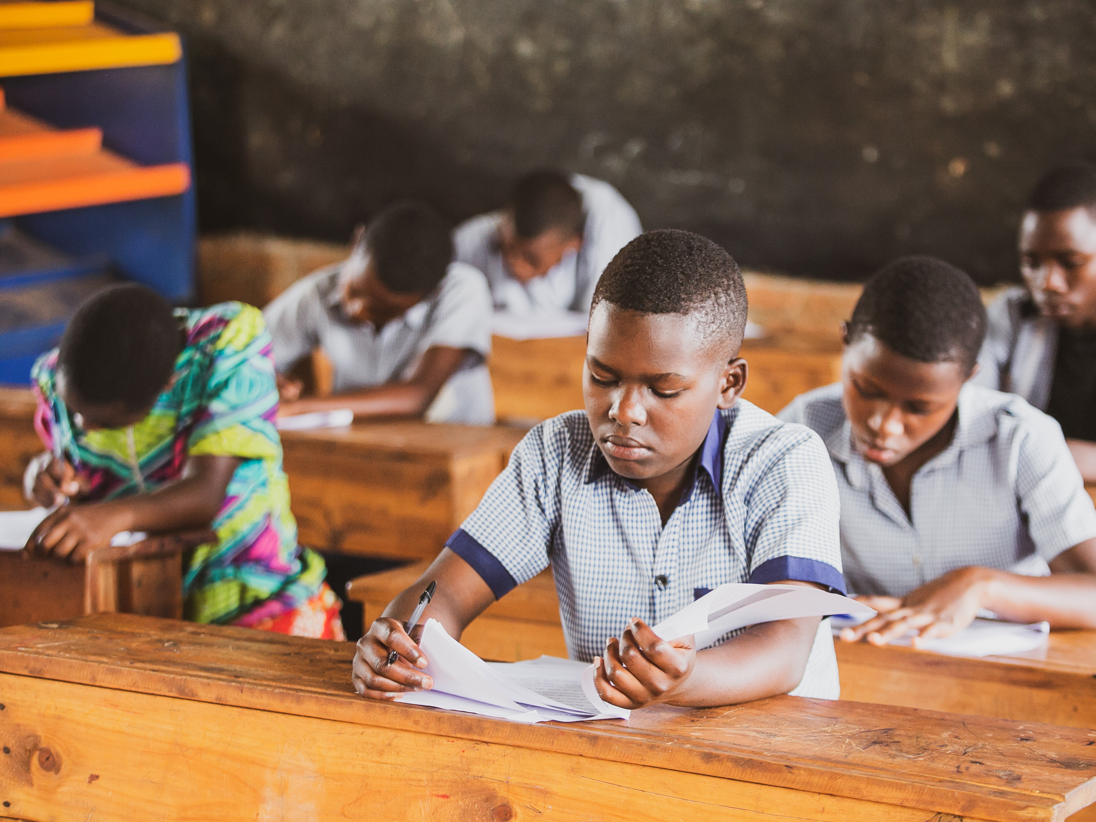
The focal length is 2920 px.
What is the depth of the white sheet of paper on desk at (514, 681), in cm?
237.7
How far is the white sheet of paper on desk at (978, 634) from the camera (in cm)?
279.9
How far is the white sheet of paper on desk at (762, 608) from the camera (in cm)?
238.0
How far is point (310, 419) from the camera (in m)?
3.959
